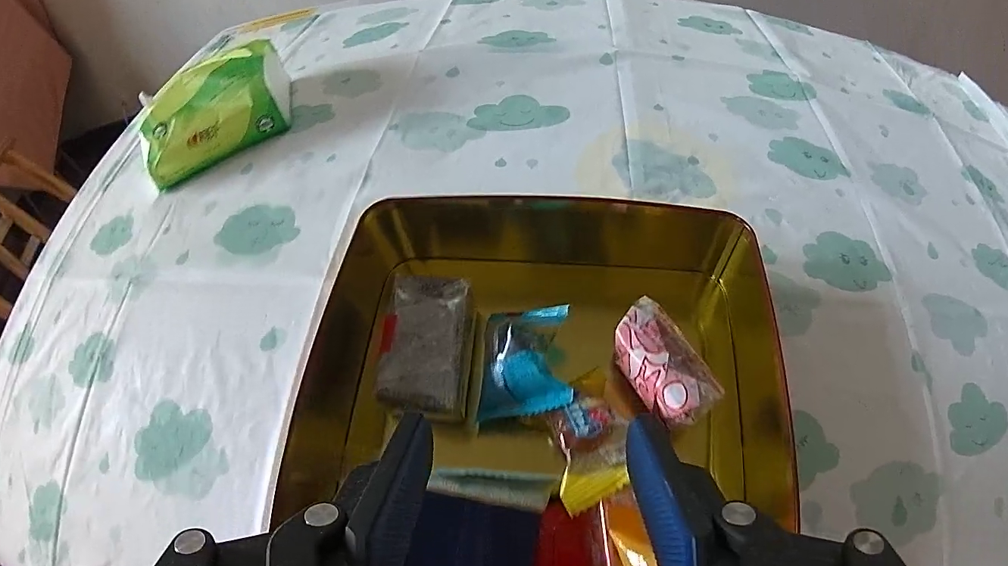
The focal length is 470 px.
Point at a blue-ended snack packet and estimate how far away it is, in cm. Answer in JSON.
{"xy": [517, 380], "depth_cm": 18.2}
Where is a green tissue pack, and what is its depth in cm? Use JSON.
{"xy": [227, 104], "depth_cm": 27.9}
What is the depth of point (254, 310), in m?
0.235
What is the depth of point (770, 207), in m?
0.258
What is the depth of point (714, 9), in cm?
41.8
